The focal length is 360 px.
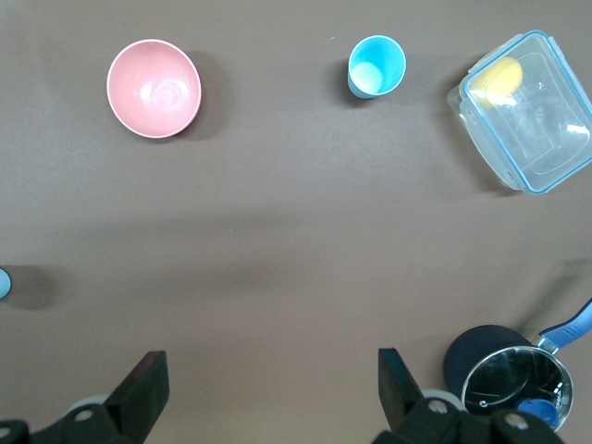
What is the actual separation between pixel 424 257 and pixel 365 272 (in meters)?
0.10

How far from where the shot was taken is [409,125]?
563mm

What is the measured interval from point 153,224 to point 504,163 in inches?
21.55

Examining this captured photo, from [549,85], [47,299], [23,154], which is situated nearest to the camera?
[549,85]

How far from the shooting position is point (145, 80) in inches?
21.33

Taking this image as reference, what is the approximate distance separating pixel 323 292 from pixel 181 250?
9.69 inches

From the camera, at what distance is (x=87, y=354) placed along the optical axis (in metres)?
0.62

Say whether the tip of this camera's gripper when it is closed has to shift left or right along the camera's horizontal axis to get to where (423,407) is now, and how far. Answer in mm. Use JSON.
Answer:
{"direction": "right", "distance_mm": 48}

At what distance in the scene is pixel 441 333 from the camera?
2.026ft

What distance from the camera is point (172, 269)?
597 millimetres

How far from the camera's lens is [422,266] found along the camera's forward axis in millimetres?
599

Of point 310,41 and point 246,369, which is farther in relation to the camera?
point 246,369

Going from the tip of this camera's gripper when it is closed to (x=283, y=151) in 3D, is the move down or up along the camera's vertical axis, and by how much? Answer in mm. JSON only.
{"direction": "up", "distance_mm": 174}

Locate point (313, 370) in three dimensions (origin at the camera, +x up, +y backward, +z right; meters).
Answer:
(-0.259, -0.628, 0.026)

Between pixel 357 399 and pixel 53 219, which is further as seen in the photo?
pixel 357 399

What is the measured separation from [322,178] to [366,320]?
25.5cm

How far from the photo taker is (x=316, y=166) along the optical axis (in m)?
0.57

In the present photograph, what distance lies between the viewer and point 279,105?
55.8cm

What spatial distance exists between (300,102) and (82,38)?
1.130ft

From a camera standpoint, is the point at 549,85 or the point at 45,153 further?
the point at 45,153

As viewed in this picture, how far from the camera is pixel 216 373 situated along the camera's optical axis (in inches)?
24.70

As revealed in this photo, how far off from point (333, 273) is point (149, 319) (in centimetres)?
32.5

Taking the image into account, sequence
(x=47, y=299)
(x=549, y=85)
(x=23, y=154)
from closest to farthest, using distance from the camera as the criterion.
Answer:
(x=549, y=85) < (x=23, y=154) < (x=47, y=299)

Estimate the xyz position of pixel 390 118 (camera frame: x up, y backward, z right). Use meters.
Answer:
(0.164, -0.561, 0.145)

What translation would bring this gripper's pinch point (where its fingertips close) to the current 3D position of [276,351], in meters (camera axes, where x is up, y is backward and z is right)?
(-0.162, -0.457, -0.028)

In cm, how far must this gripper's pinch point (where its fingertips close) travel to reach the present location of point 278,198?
42.8

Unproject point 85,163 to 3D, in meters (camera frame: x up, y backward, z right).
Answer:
(0.096, -0.569, -0.341)
